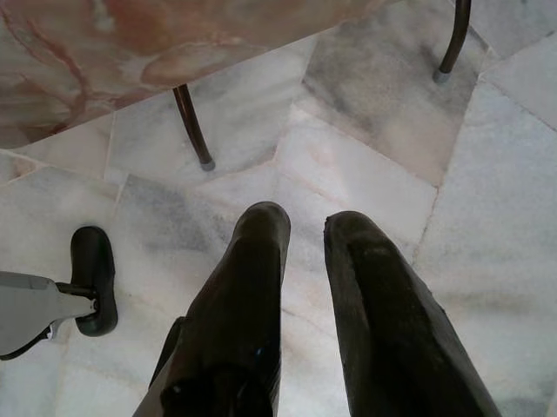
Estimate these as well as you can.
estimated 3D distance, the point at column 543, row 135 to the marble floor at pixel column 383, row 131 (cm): 31.0
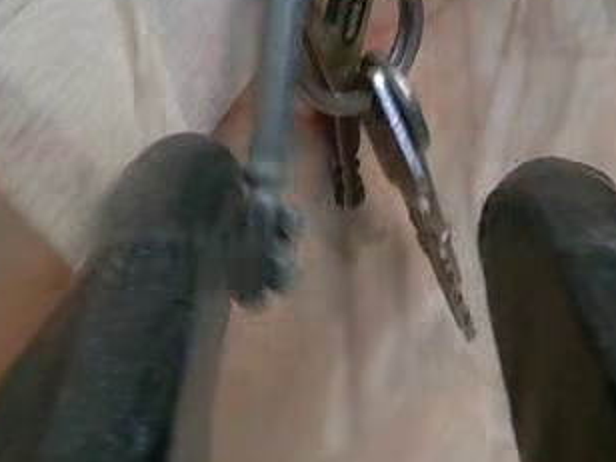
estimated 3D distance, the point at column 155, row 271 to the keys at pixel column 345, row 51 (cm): 6.6
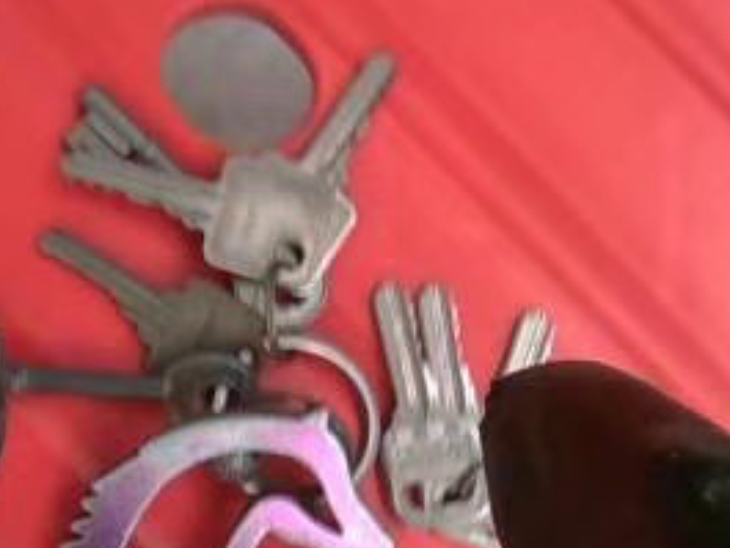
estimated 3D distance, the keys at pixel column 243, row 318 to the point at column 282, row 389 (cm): 1.4
